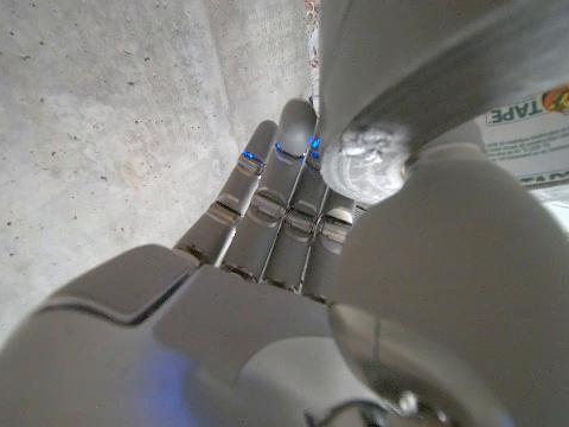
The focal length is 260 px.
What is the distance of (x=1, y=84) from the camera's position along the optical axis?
410mm

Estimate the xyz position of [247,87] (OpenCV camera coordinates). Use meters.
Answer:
(-0.107, -0.337, 0.776)

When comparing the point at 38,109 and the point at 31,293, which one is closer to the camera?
the point at 38,109

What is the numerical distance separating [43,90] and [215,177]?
417mm

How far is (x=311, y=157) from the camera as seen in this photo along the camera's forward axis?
0.410ft

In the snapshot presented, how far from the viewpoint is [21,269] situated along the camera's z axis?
1.697 feet

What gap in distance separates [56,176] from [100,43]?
0.237 m

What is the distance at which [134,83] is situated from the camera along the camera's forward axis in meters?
0.547

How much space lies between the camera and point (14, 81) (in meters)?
0.419

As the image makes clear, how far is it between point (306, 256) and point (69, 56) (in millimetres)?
565

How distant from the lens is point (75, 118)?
494 mm

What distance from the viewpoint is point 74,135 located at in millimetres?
503

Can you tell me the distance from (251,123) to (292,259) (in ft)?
2.608

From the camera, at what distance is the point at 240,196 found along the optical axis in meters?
0.120

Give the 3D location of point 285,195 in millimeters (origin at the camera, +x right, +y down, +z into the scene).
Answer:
(0, -8, 119)

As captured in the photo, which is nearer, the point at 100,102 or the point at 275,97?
the point at 100,102
